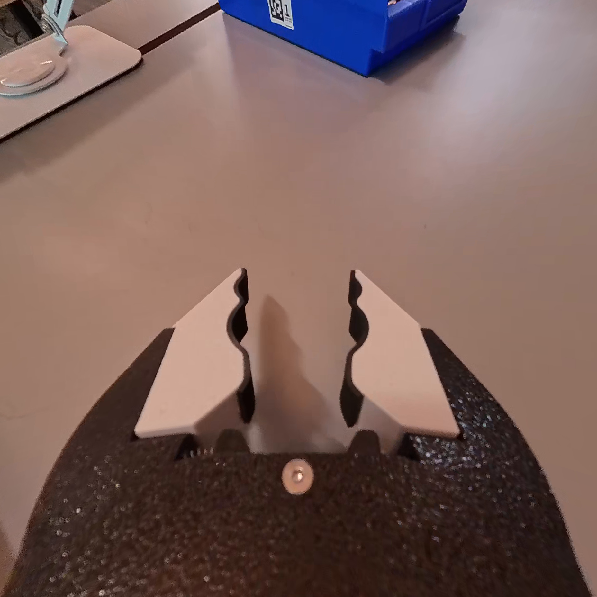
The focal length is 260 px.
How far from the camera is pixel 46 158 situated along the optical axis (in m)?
0.253

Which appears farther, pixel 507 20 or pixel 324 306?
pixel 507 20

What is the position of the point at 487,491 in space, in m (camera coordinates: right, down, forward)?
(0.038, 0.038, 0.051)

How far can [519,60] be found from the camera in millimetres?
280

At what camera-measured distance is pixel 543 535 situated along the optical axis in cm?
4.6

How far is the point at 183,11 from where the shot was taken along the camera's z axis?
1.229 ft

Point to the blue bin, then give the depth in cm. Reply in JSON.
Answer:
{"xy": [342, 33], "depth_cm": 26.5}

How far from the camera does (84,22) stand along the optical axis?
37.5 cm

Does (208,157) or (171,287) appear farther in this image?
(208,157)

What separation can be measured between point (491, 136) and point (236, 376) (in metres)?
0.301

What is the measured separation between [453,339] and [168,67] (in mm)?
424

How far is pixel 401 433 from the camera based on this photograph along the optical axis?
0.062 meters

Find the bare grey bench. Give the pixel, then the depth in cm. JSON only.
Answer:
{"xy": [292, 190], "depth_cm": 21.9}

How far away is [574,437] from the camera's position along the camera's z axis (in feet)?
0.439

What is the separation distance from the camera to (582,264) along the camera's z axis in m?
0.175

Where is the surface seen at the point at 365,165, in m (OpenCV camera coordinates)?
(0.059, -0.117, 0.227)

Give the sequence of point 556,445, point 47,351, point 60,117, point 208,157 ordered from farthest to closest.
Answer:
1. point 60,117
2. point 208,157
3. point 47,351
4. point 556,445

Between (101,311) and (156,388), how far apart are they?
14.8cm

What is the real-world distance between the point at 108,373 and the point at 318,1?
1.259 ft

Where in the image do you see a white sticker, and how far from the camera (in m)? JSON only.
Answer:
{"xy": [280, 8], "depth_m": 0.296}
